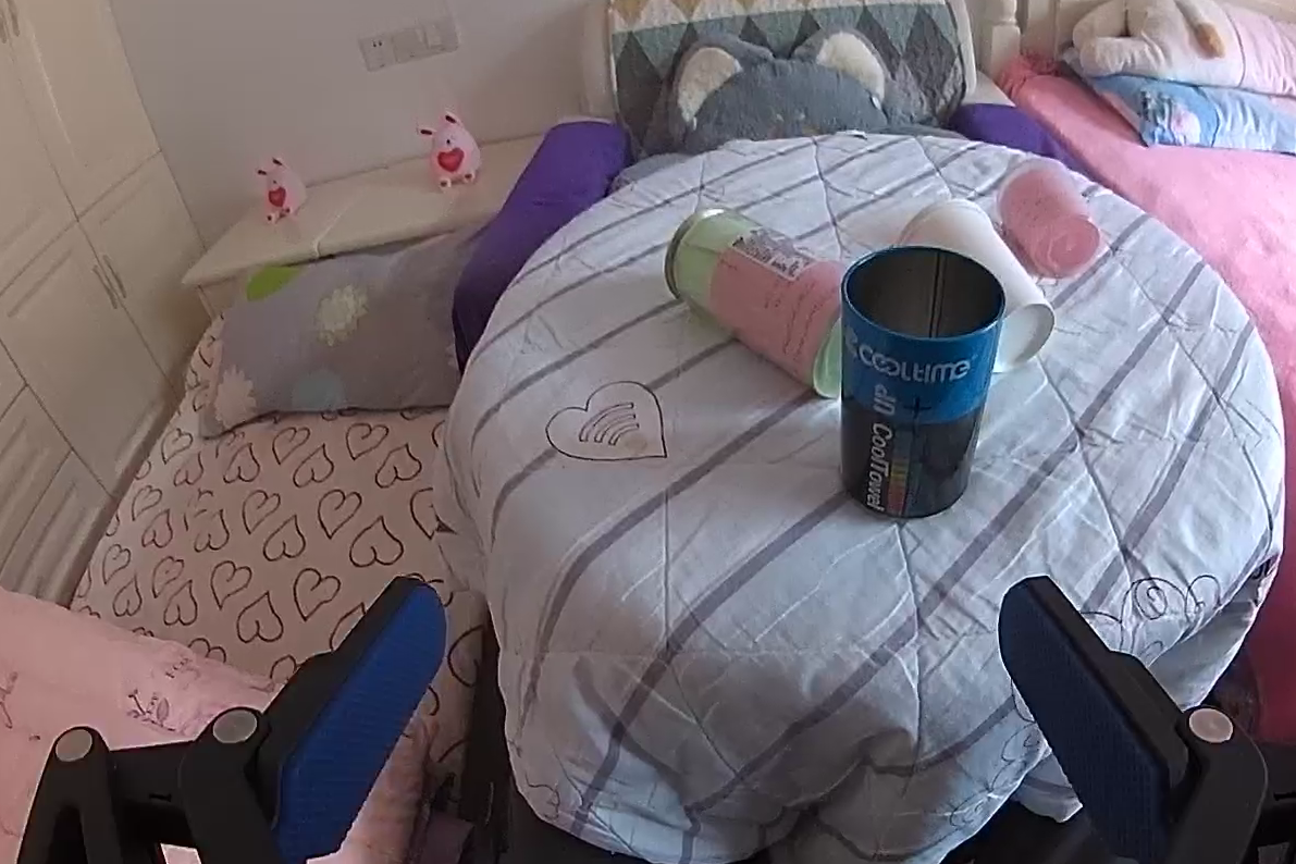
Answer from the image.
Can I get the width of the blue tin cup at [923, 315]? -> 5.9cm
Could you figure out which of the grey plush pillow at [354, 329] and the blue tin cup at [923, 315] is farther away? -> The grey plush pillow
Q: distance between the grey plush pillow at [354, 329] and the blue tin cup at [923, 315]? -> 105.4cm
